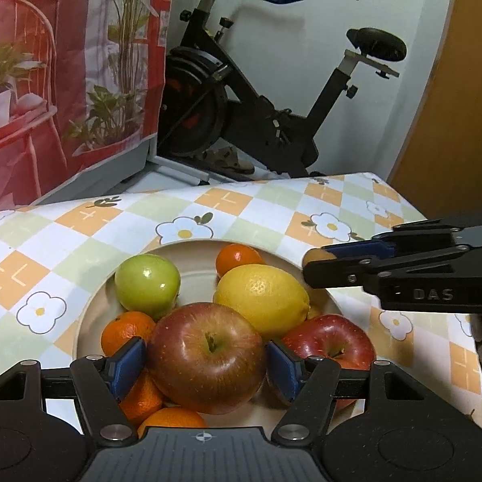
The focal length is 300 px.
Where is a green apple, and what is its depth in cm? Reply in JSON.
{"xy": [148, 284], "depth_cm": 19.8}
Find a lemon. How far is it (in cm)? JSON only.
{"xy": [261, 300], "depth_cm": 18.5}
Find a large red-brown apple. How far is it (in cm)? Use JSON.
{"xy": [206, 355], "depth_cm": 14.3}
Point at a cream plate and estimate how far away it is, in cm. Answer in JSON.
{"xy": [98, 306], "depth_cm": 20.1}
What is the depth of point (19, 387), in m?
0.081
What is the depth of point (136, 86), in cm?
89.6
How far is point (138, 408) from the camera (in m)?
0.150
